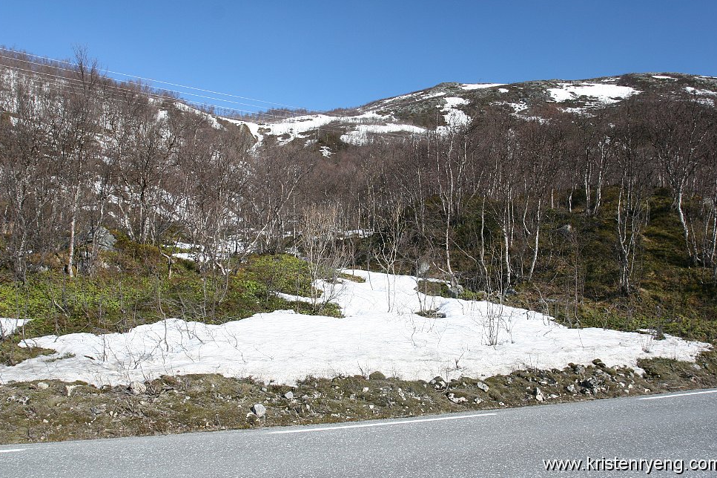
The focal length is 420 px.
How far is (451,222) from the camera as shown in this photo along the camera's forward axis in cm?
3387

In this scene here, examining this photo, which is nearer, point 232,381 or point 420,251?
point 232,381

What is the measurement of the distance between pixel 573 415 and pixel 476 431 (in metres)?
1.96

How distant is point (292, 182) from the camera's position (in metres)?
34.4

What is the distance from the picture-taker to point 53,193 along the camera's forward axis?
16.2m

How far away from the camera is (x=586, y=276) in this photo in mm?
23355

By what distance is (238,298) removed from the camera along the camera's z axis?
1596 cm

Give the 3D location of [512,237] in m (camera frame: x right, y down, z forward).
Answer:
(10.32, -0.08, 28.31)

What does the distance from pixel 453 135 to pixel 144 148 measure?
26.2 m

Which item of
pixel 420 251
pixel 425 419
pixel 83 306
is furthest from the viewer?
pixel 420 251

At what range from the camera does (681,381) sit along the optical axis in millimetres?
9194

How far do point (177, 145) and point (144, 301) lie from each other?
472 inches

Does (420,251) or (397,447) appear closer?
(397,447)

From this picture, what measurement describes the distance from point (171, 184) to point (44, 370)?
2052 cm

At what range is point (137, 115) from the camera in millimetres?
25028

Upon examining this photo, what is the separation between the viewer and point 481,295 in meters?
20.7

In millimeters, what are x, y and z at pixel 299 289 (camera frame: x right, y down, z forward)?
(-2509, 2142, 17889)

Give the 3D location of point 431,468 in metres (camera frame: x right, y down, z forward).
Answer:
(0.80, 2.53, 4.68)

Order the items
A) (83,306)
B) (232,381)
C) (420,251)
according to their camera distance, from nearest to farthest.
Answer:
(232,381)
(83,306)
(420,251)

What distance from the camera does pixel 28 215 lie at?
15.7 m

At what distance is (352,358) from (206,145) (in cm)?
2135

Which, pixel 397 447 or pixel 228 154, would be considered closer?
pixel 397 447

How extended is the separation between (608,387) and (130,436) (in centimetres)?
869
